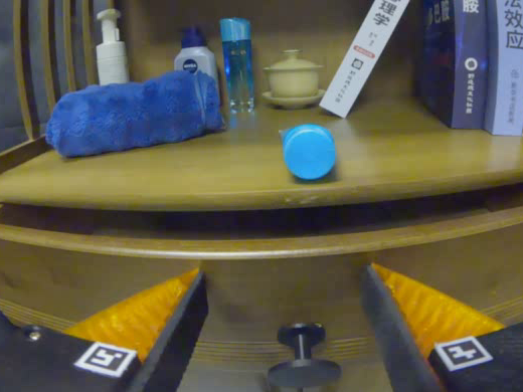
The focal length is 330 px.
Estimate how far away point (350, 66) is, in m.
0.340
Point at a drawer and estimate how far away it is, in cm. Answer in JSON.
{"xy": [289, 267], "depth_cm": 14.1}
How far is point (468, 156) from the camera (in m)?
0.220
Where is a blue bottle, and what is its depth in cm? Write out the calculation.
Pixel: (308, 152)
Edges: (283, 152), (335, 152)
Span in the image = 335 − 283 = 52 px
Physical span ≈ 3.0 cm
Depth = focal length × physical span / span in the image = 330 × 3.0 / 52 = 19.0 cm
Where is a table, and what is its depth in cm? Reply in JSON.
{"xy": [440, 162], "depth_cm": 21.4}
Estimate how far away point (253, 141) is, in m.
0.290
